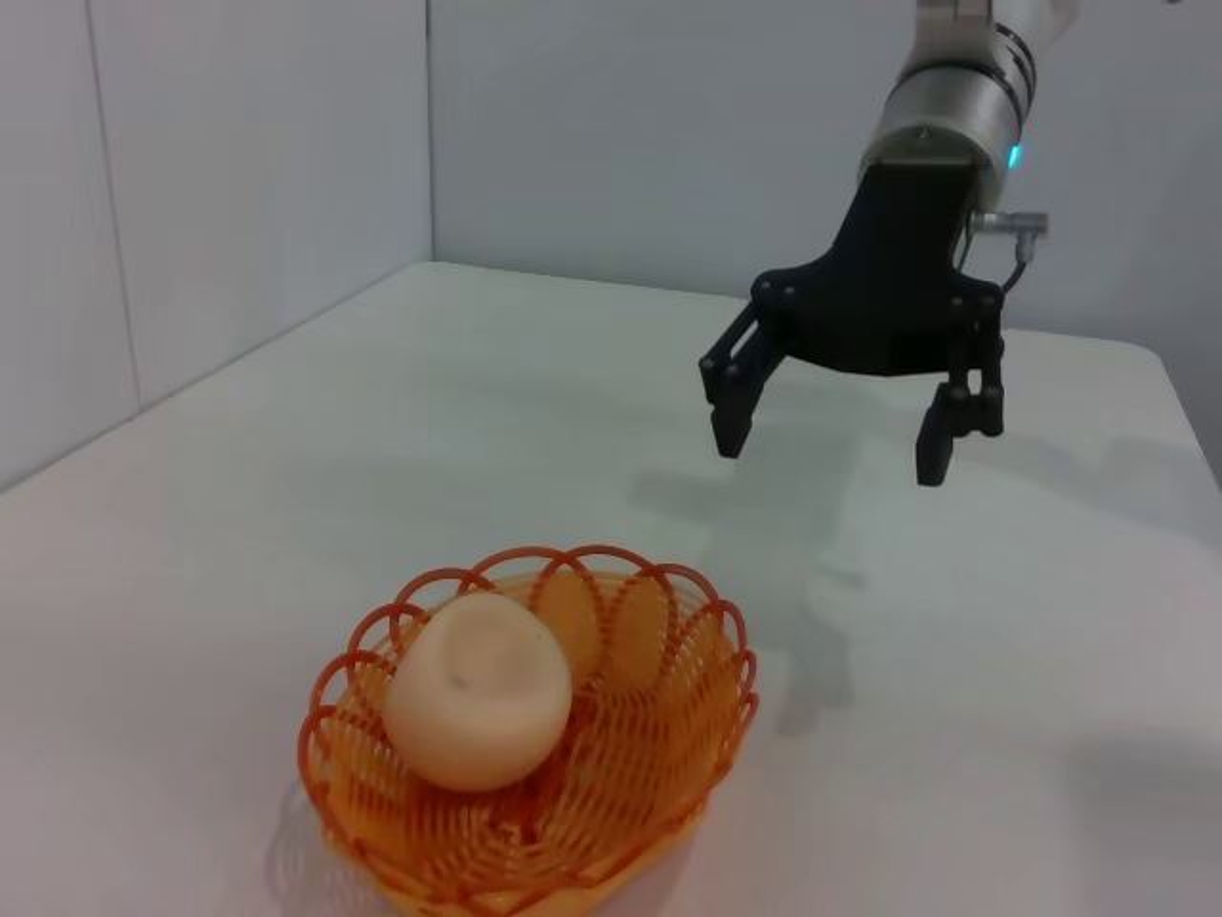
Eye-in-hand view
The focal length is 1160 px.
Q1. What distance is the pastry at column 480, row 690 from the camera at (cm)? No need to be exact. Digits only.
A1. 35

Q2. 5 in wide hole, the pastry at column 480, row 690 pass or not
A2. Yes.

